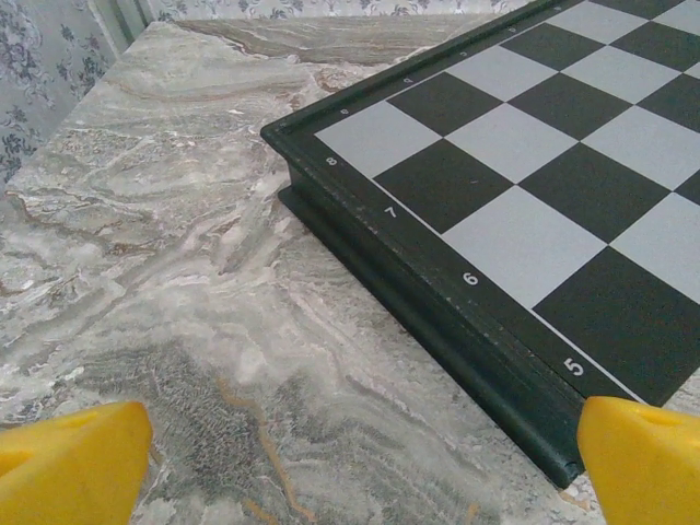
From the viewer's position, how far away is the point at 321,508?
0.455ft

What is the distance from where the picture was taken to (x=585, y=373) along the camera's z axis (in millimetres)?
118

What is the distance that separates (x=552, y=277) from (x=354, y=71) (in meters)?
0.226

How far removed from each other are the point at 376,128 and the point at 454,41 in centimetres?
8.6

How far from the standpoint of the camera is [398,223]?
0.517 feet

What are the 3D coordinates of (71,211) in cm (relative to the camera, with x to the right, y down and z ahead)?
(-15.7, -2.9, 23.5)

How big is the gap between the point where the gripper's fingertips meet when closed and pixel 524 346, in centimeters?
5.8

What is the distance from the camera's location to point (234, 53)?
33.6 centimetres

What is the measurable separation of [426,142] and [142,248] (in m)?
0.147

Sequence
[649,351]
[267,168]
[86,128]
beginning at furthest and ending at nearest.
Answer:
[86,128]
[267,168]
[649,351]

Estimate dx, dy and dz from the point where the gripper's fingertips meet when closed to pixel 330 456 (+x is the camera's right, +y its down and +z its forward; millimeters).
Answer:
(-10, 32, 55)

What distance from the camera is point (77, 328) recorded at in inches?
7.39

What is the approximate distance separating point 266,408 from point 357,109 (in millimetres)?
139

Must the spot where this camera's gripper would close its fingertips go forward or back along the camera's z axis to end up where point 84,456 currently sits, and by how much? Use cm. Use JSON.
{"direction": "back", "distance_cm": 2.0}

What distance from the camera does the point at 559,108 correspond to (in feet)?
0.635

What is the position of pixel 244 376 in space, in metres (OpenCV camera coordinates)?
(-0.044, 0.045, 0.168)

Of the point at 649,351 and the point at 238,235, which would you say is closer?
the point at 649,351

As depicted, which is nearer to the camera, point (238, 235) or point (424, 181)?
point (424, 181)

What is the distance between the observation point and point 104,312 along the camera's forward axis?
0.192 metres

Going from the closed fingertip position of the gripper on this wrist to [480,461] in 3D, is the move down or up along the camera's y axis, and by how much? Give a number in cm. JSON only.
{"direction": "down", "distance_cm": 3.2}

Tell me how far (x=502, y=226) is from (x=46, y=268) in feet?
0.703

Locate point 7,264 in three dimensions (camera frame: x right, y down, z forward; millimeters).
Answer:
(-176, 0, 215)

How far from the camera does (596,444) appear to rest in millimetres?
86

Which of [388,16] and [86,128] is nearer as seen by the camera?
[86,128]

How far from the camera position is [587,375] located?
118 mm

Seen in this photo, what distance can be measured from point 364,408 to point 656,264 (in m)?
0.110

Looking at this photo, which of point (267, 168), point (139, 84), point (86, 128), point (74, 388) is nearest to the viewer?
point (74, 388)
